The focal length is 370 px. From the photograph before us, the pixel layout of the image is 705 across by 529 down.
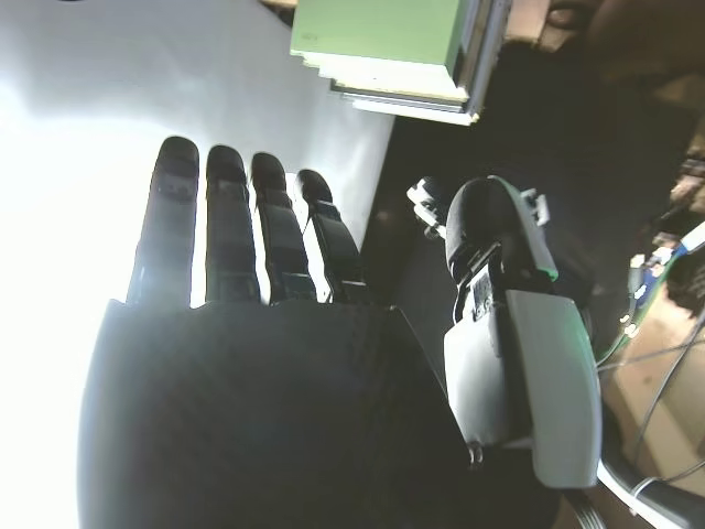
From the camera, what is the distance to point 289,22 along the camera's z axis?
532 mm
